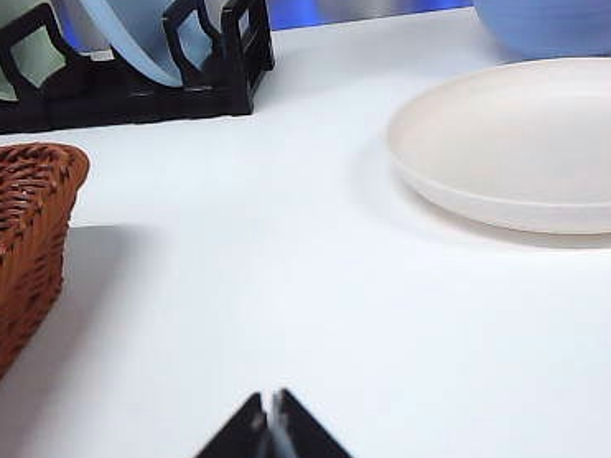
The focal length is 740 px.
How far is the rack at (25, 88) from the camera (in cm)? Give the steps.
True span ≈ 9.2 cm
Edge pixels: (16, 19), (31, 130)
Span in the image = √((31 - 16)² + (130 - 19)²) = 112 px
Distance from the camera = focal length × true span / span in the image = 740 × 9.2 / 112 = 60.8 cm
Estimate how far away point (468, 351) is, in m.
0.30
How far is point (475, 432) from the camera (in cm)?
26.5
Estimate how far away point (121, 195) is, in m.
0.48
